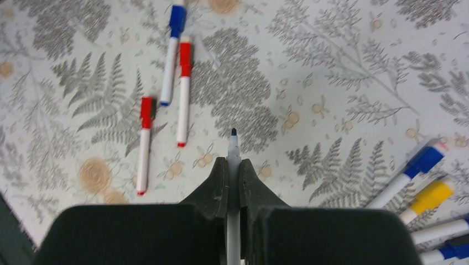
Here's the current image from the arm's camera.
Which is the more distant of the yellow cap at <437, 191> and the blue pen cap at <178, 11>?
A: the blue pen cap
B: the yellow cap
A

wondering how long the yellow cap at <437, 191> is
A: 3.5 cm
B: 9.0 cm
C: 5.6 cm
A

